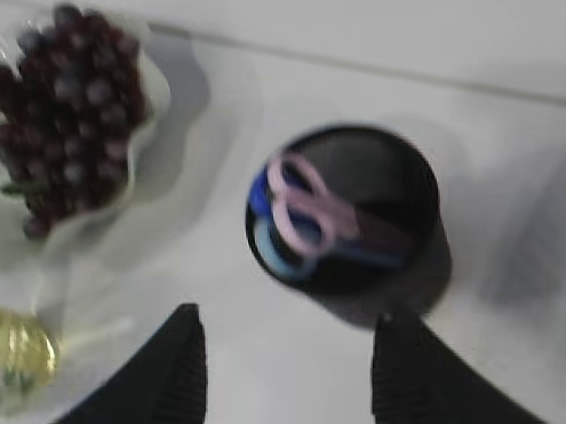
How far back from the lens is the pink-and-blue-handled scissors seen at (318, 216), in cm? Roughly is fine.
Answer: It's roughly 25 centimetres from the lens.
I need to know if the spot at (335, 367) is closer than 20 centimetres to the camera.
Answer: No
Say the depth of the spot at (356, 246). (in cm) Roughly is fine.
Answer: About 27 centimetres.
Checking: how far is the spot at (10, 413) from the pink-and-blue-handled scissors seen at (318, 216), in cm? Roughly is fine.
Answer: Roughly 25 centimetres.
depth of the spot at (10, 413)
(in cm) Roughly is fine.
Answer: Estimated at 36 centimetres.
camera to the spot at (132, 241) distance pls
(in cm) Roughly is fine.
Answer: The depth is 39 centimetres.
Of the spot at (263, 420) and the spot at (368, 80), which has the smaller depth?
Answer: It looks like the spot at (263, 420) is nearer.
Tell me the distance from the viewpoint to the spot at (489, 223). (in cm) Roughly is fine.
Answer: Estimated at 31 centimetres.
